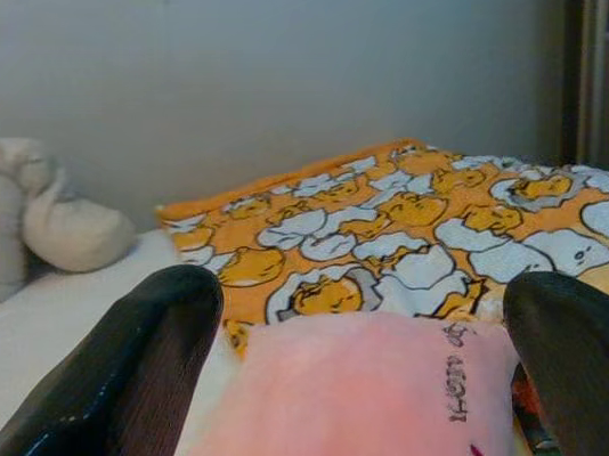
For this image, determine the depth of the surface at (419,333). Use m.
0.342
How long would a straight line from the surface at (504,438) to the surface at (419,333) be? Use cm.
9.0
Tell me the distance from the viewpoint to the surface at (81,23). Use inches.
40.0
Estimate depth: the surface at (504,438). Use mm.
283
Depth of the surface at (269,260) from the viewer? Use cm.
84.0
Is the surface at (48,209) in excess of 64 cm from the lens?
yes
